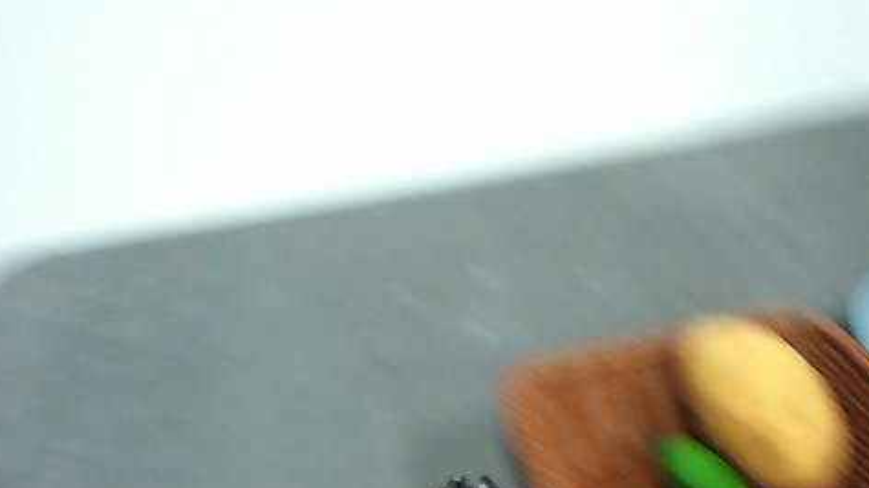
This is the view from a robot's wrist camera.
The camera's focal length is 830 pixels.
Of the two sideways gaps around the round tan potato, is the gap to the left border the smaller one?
no

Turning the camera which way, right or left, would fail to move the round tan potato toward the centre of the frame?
left

